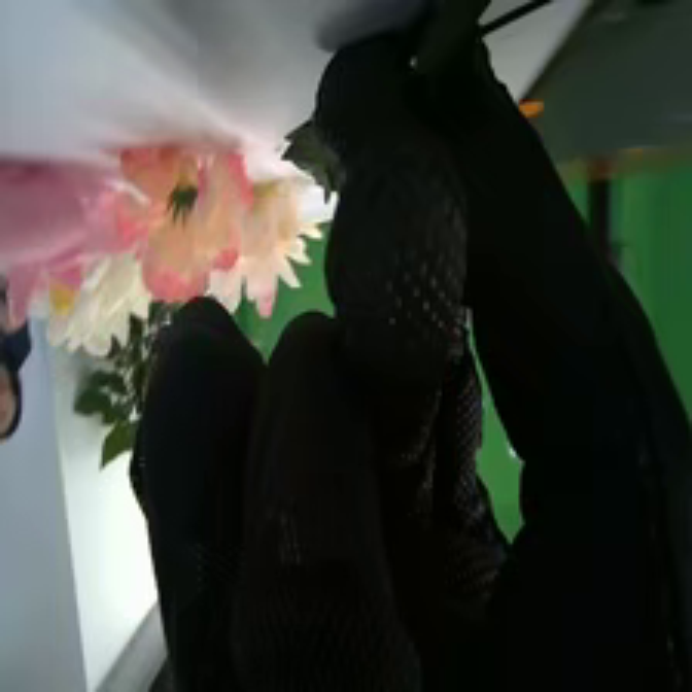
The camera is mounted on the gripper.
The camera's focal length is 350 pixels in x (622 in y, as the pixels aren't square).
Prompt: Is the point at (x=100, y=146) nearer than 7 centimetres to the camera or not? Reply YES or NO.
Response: NO

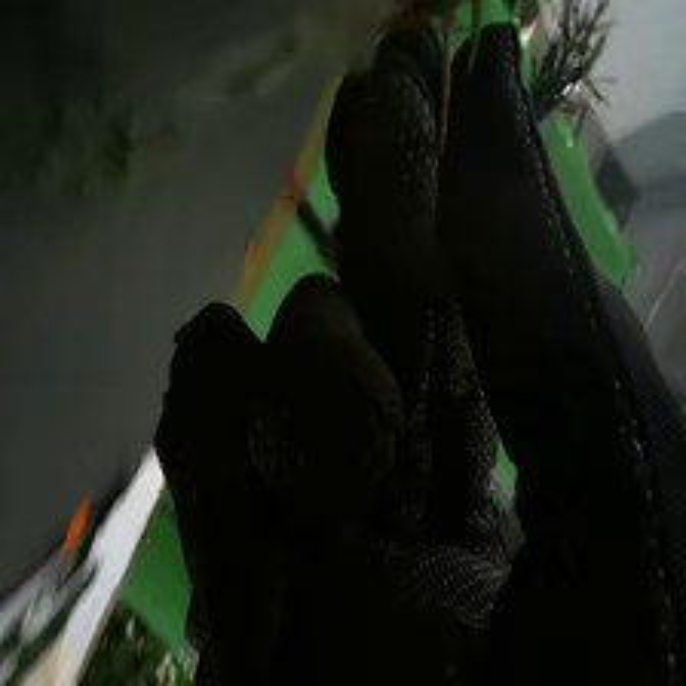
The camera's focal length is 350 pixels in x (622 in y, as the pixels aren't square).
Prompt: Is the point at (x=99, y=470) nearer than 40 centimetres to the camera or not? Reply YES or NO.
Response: YES

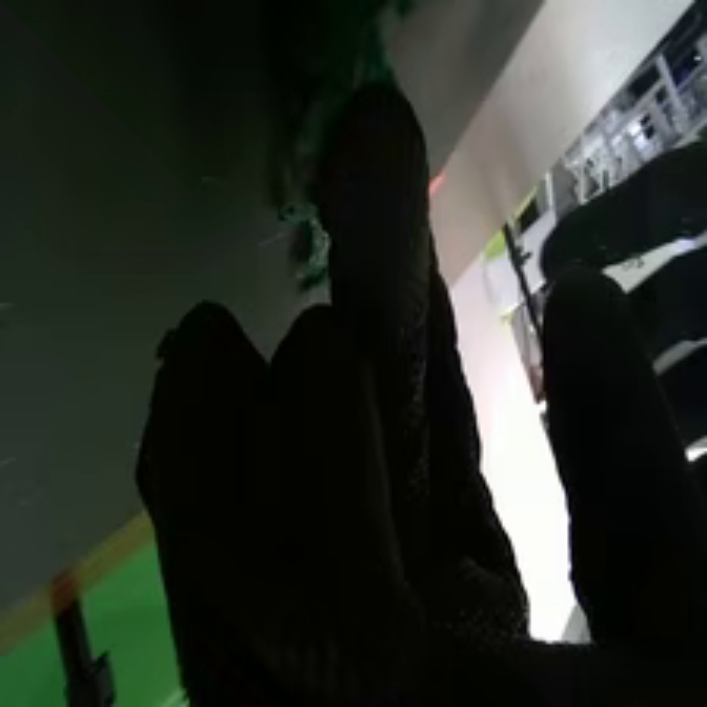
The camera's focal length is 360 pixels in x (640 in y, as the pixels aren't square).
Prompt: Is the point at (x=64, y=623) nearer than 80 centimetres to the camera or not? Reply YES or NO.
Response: YES

